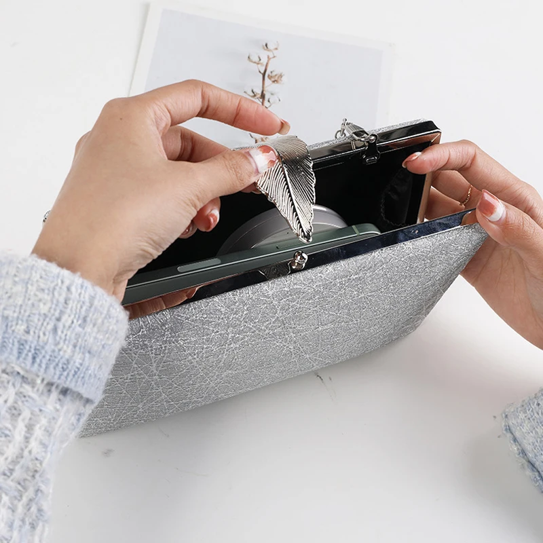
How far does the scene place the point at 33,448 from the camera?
307 millimetres

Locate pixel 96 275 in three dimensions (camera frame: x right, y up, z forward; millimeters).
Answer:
(-100, -3, 322)

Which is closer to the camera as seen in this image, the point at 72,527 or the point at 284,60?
the point at 72,527

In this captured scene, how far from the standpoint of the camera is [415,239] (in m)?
0.43

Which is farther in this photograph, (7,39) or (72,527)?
(7,39)

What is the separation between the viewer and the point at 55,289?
302 mm

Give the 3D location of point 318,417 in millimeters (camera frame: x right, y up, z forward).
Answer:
(45, -141, 545)

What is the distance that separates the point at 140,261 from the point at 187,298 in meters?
0.05

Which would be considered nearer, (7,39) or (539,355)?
(539,355)

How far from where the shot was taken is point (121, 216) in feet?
1.06

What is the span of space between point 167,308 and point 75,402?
9 cm

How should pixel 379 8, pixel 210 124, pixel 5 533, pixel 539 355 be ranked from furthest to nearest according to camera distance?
pixel 379 8 > pixel 210 124 > pixel 539 355 > pixel 5 533

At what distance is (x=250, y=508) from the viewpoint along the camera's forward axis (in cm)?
49

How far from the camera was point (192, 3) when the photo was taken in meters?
0.84

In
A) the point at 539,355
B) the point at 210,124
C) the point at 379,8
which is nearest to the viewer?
the point at 539,355

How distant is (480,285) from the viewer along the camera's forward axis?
0.60 m

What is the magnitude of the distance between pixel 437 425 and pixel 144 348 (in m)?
0.30

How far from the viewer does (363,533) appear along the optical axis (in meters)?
0.49

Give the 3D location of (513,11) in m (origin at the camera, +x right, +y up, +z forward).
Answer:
(0.39, 0.42, 0.92)

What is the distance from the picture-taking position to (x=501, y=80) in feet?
2.76

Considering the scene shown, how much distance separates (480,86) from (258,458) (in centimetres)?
63

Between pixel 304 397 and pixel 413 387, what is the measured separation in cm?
11

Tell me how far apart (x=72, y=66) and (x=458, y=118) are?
54 cm
